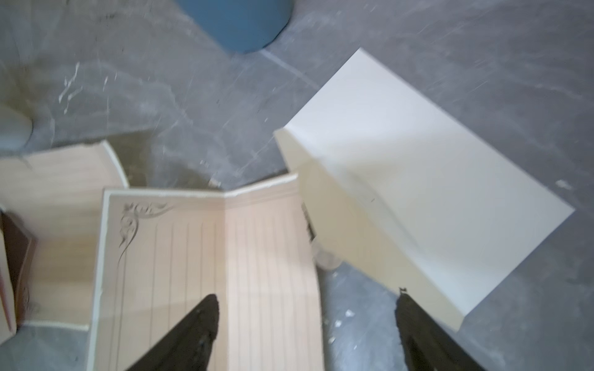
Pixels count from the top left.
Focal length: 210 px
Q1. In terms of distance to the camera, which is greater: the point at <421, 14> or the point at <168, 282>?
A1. the point at <421, 14>

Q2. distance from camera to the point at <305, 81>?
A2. 23.1 cm

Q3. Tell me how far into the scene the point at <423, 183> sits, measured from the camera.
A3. 18.8 cm

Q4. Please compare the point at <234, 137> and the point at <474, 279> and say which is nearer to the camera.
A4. the point at <474, 279>

